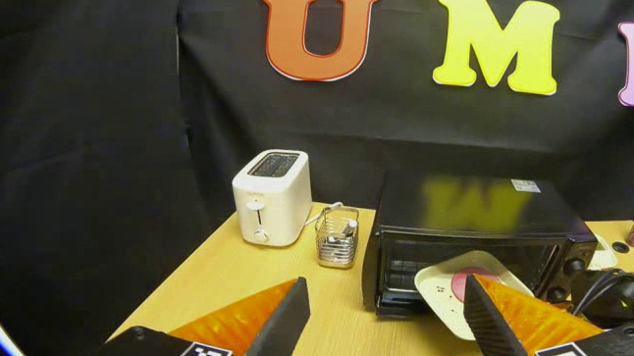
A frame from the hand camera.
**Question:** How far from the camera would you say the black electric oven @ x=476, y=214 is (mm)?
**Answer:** 385 mm

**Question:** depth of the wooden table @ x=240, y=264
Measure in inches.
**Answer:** 22.4 in

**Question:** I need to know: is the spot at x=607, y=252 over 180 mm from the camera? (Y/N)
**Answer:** Y

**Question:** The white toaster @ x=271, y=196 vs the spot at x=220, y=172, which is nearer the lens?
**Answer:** The white toaster @ x=271, y=196

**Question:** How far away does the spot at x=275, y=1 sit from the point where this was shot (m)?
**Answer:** 0.675 m

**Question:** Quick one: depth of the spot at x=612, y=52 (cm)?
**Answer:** 46.7 cm

